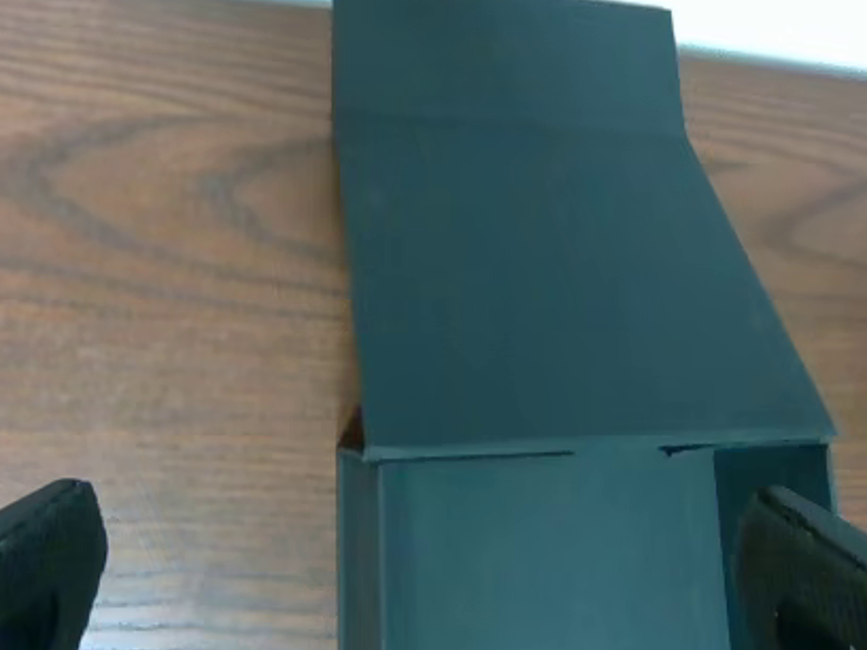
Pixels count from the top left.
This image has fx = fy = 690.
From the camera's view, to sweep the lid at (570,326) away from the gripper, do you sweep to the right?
yes
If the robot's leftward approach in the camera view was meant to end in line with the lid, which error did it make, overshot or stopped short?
overshot
